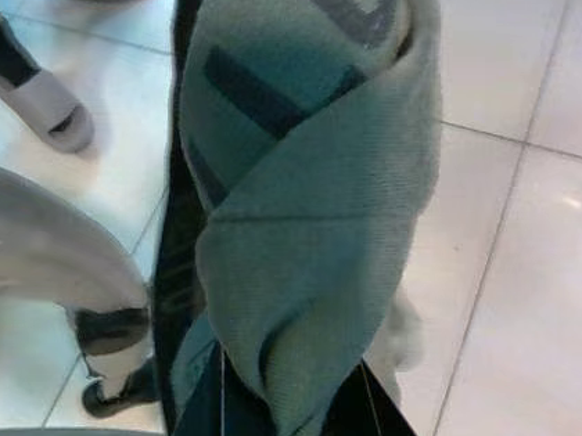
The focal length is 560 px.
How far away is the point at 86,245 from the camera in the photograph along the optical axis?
0.473m

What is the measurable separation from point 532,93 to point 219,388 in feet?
3.380

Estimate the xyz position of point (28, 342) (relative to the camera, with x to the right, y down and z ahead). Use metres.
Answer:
(-0.424, 0.201, 0.859)

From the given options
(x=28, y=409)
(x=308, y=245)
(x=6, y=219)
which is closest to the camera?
(x=308, y=245)

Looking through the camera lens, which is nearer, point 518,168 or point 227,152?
point 227,152

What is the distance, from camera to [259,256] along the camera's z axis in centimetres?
7.0

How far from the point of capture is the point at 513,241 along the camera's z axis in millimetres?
899

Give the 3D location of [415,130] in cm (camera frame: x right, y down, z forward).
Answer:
(1.5, -1.0, 7.0)

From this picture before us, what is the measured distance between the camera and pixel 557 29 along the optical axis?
1.034 m

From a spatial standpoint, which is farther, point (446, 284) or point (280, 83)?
point (446, 284)

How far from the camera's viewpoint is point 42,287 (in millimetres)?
456

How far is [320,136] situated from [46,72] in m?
1.060

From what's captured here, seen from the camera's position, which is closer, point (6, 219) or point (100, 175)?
point (6, 219)

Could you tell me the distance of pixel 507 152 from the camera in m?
0.956

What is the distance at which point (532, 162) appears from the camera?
3.106 feet

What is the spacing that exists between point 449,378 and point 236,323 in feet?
2.667

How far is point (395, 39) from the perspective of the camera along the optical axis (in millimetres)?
70

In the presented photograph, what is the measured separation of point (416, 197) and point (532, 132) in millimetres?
978

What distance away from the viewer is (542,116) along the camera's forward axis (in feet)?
3.192

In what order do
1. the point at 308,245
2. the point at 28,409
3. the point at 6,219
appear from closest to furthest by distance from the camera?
1. the point at 308,245
2. the point at 6,219
3. the point at 28,409

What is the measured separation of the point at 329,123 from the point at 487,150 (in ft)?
3.119

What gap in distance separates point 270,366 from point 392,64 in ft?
0.132

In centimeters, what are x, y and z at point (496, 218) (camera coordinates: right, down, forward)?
(31.9, 0.1, 91.5)
